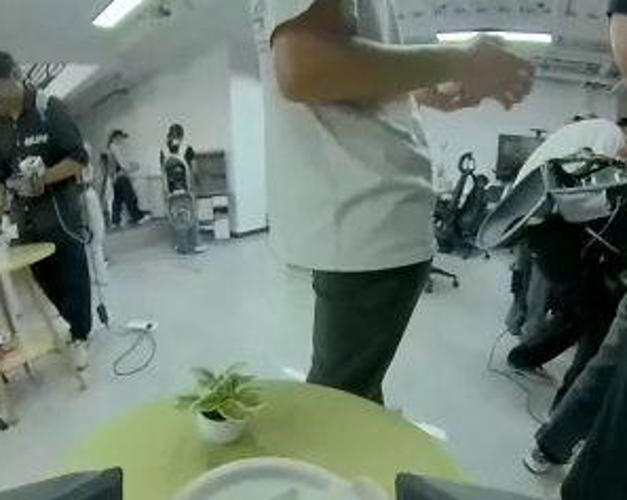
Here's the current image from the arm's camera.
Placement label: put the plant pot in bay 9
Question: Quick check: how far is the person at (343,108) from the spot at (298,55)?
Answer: approx. 0.099m

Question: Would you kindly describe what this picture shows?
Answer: Several people are standing or bending in a bright indoor room with a pale floor, with a small potted plant on a round green table in the foreground.

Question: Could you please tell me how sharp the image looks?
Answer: Somewhat blurry and soft

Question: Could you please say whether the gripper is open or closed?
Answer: It looks open, with its jaws apart.

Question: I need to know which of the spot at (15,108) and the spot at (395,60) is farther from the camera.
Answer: the spot at (15,108)

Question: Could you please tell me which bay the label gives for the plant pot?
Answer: The label says bay 9.

